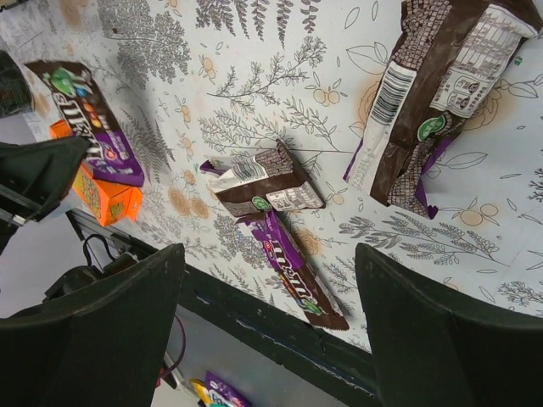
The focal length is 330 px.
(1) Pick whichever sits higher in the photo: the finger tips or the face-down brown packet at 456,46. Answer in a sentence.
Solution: The face-down brown packet at 456,46 is higher in the photo.
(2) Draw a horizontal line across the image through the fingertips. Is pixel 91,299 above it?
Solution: No.
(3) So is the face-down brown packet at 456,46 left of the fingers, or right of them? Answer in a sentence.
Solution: In this image, the face-down brown packet at 456,46 sits on the gripper's right.
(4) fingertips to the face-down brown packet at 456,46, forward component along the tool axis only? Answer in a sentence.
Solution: Counting only the direction the gripper points, the face-down brown packet at 456,46 is ahead of the jaw tips by 6.1 cm.
